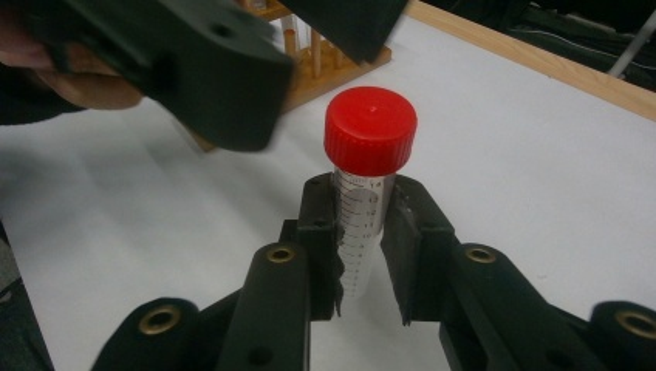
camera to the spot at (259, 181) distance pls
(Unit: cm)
27.8
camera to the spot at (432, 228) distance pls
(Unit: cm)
7.1
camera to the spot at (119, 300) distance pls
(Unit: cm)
21.5
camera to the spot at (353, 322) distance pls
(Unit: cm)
20.7
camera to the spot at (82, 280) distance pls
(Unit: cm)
22.3
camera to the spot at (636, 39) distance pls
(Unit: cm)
126.9
